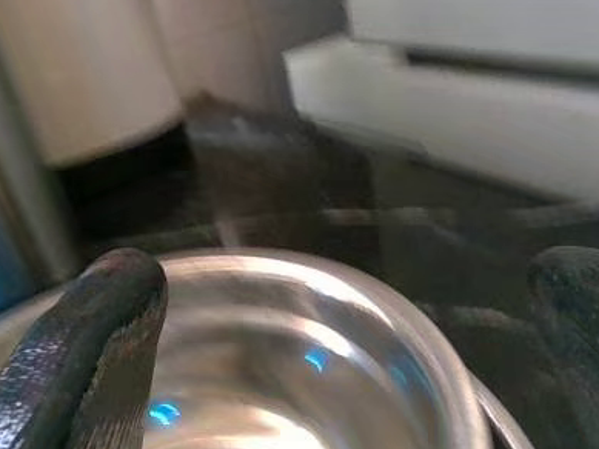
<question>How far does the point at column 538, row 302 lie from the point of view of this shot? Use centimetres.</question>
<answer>about 9.9 centimetres</answer>
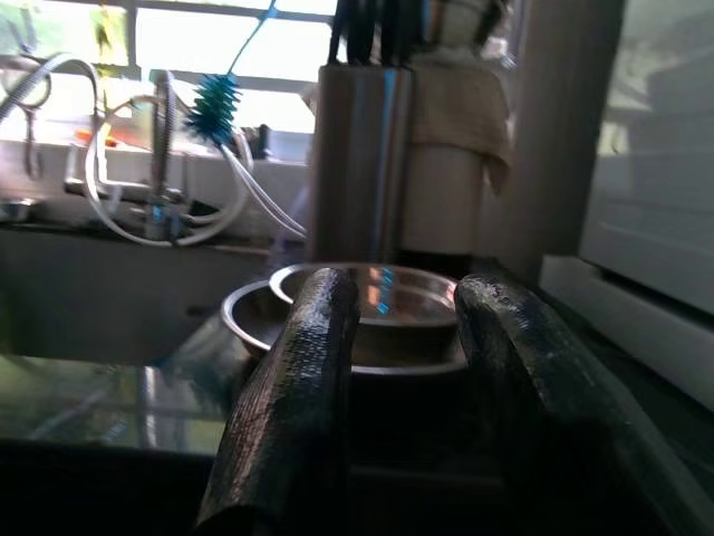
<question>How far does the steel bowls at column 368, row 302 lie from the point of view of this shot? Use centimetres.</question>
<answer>about 35.8 centimetres</answer>
